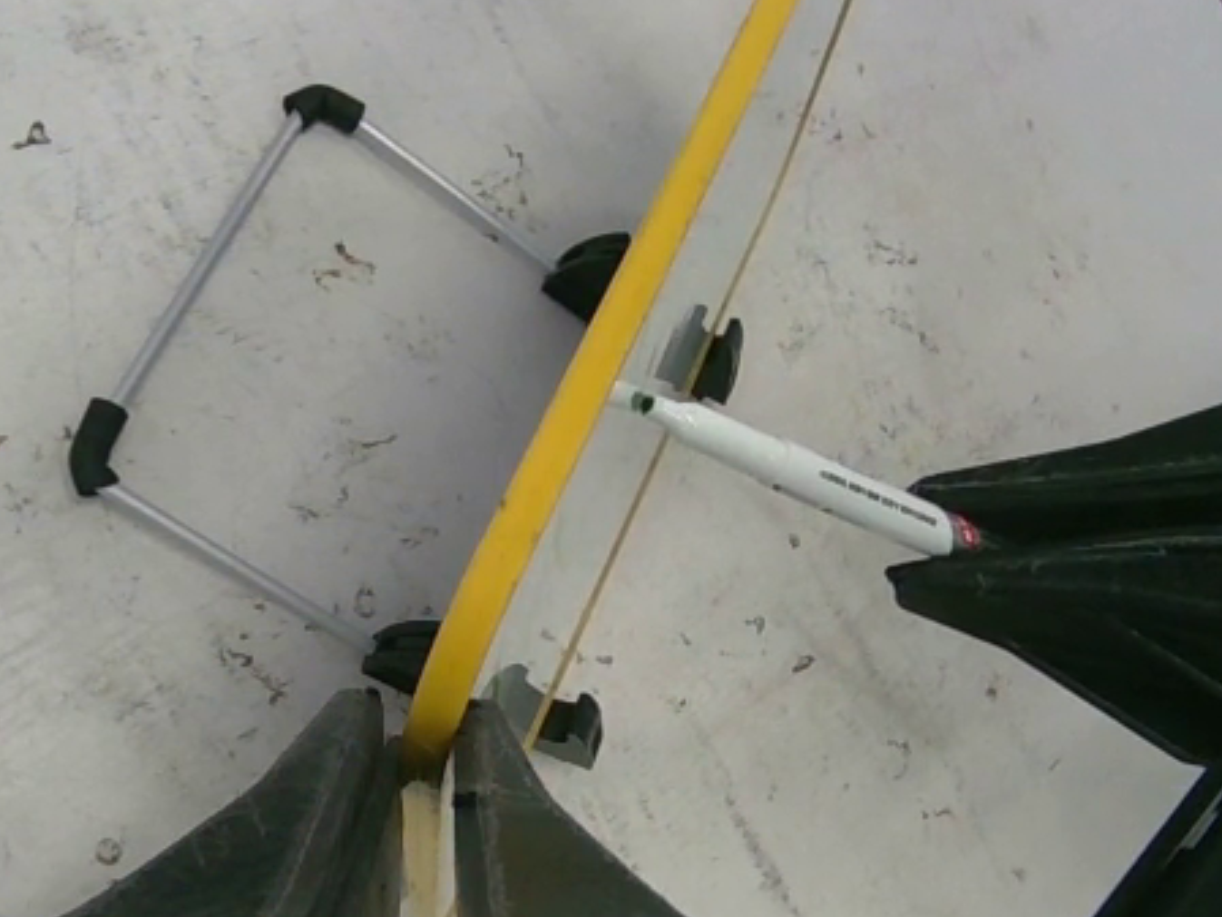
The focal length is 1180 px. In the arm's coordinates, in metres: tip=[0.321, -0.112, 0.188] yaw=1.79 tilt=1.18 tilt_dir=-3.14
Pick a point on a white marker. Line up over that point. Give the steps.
White marker: at (760, 455)
Where the gripper would land: (126, 798)
Gap right in the picture ≈ 0.085 m
Gap up in the picture ≈ 0.060 m
Picture right, in the arm's axes = (cos(yaw), sin(yaw)) = (cos(1.79), sin(1.79)) = (-0.217, 0.976)
Picture up, in the arm's axes = (-sin(yaw), cos(yaw)) = (-0.976, -0.217)
Move = gap right × picture right + gap up × picture up = 0.085 × (-0.217, 0.976) + 0.060 × (-0.976, -0.217) = (-0.077, 0.070) m
Target = tip + move = (0.321, -0.112) + (-0.077, 0.070) = (0.244, -0.042) m
Length of the move = √((-0.077)² + 0.070²) = 0.104 m
Lined up before moving (within 0.02 m)? 0.104 ≥ 0.02, so no
